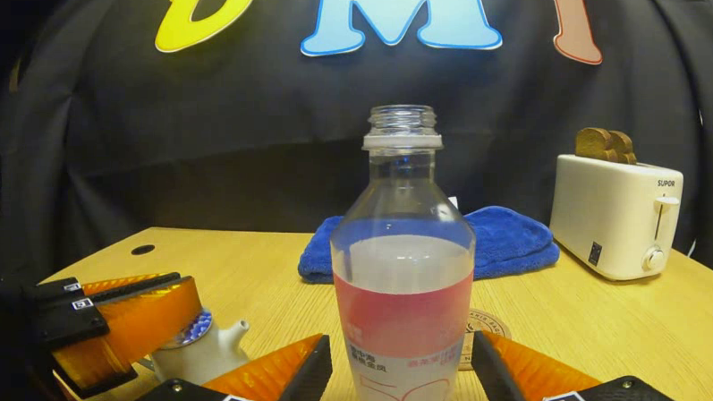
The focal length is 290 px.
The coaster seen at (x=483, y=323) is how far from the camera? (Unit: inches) 8.3 inches from the camera.
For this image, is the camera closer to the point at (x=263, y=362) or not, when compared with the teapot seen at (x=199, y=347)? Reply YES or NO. YES
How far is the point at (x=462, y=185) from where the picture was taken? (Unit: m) Its depth is about 0.470 meters.
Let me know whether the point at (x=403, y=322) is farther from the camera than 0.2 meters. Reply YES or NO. NO
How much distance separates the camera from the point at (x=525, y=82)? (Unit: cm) I'd say 40.2 centimeters.
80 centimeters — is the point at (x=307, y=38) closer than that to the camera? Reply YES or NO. YES
